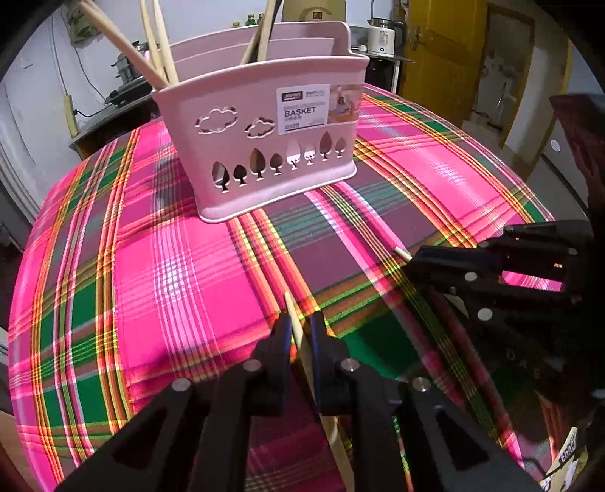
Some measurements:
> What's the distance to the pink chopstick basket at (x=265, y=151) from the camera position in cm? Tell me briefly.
Around 14.9 centimeters.
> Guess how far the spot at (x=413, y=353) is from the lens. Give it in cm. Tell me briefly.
Estimated at 11.4 centimeters.
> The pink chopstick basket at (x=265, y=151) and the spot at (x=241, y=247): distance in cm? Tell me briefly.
~6.9 centimeters
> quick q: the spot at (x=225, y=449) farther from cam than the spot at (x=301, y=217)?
No
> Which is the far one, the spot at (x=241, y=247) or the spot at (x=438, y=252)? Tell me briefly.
The spot at (x=241, y=247) is the more distant one.
